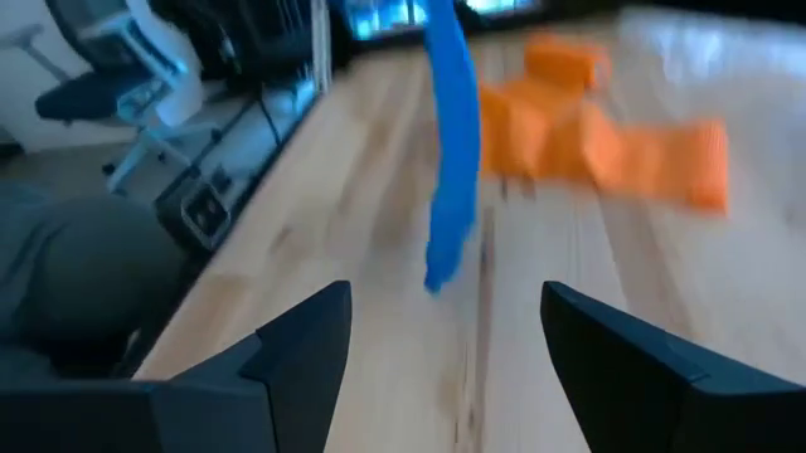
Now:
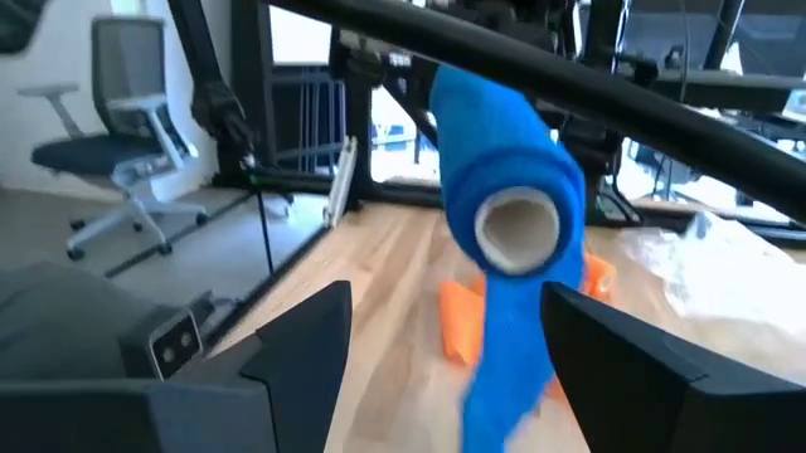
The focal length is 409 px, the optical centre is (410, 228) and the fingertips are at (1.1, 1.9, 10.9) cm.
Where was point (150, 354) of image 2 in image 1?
[186, 219]
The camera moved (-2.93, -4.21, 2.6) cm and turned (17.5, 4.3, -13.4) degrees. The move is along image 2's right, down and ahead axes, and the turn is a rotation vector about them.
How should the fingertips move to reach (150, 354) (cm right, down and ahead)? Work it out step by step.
Match in image 1: (186, 219)
Lens distortion: small
Without the rotation = (186, 219) rotated by (-17.5, -4.3, 13.4) degrees = (133, 288)
Shift in y = 288 − 354 = -66 px
Pixels from centre = 288 − 228 = 60 px
Depth = (focal length × move down − pixels from centre × move ahead) / shift = (409 × (-4.21) − 60 × 2.6) / (-66) = (-1721.89 − 156) / (-66) = -1877.89 / (-66) = 28.5 cm
Right of the camera ≈ -18.4 cm
Down from the camera ≈ 8.9 cm
Offset = (right, down, depth) − fingertips = (-18.4, 8.9, 28.5) − (1.1, 1.9, 10.9) = (-19.5, 7.0, 17.6) cm
Would closing now pinch that exact spot? no
